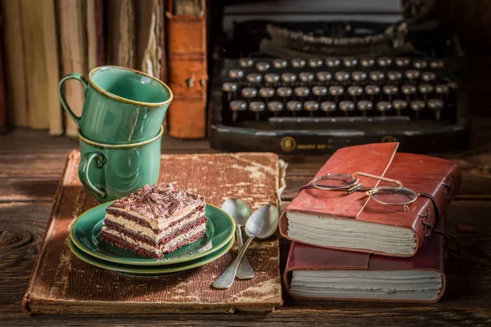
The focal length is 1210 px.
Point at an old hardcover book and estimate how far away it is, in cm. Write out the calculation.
Pixel: (174, 290)
Edge pixels: (29, 285), (277, 204)
Apparent size = √((277 − 29)² + (285 − 204)²) = 261 px
Physical size ≈ 23.2 cm
Depth = focal length × physical size / apparent size = 1210 × 23.2 / 261 = 107.6 cm
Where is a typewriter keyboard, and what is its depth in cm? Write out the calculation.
Pixel: (337, 90)
Edge pixels: (222, 90), (453, 90)
Apparent size = 453 − 222 = 231 px
Physical size ≈ 27.5 cm
Depth = focal length × physical size / apparent size = 1210 × 27.5 / 231 = 144.0 cm
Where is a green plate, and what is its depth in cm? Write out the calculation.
Pixel: (150, 269)
Edge pixels: (74, 254), (228, 249)
Apparent size = √((228 − 74)² + (254 − 249)²) = 154 px
Physical size ≈ 13.3 cm
Depth = focal length × physical size / apparent size = 1210 × 13.3 / 154 = 104.5 cm
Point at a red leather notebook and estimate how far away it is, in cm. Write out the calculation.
Pixel: (368, 213)
Edge pixels: (280, 228), (460, 179)
Apparent size = √((460 − 280)² + (228 − 179)²) = 187 px
Physical size ≈ 16.7 cm
Depth = focal length × physical size / apparent size = 1210 × 16.7 / 187 = 108.1 cm
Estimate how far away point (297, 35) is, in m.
1.490
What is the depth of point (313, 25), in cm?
153.2
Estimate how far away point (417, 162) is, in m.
1.188
